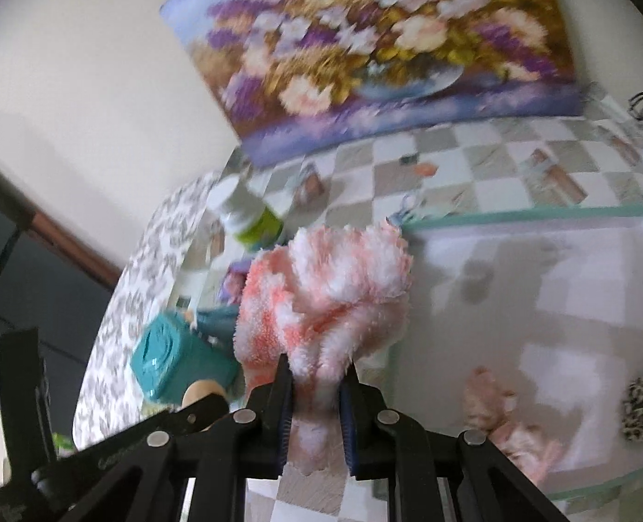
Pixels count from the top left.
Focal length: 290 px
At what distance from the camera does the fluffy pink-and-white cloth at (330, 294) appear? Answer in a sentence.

The range from the camera to the fluffy pink-and-white cloth at (330, 294) is 0.100 m.

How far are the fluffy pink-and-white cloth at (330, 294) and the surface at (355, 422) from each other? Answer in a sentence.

The fluffy pink-and-white cloth at (330, 294) and the surface at (355, 422) sit about 0.044 m from each other.

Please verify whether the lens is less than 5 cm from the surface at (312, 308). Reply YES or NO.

NO

